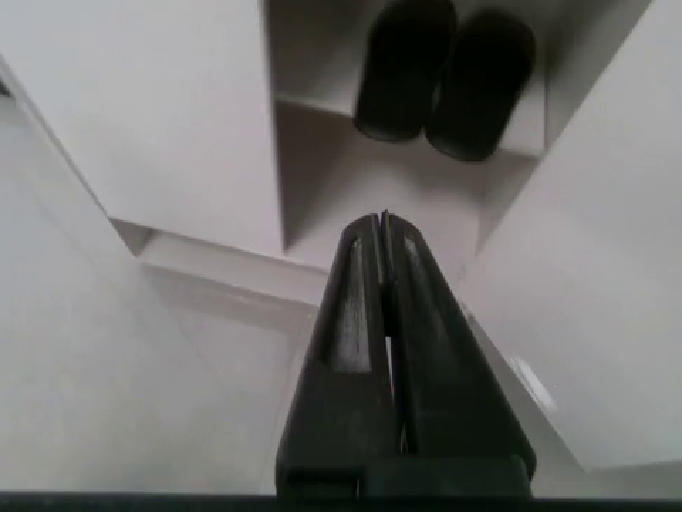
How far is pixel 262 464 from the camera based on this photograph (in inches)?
23.31

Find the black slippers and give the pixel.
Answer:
(453, 70)

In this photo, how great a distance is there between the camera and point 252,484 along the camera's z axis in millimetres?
581

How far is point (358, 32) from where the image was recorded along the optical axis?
47.1 cm

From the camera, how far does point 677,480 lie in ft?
2.01
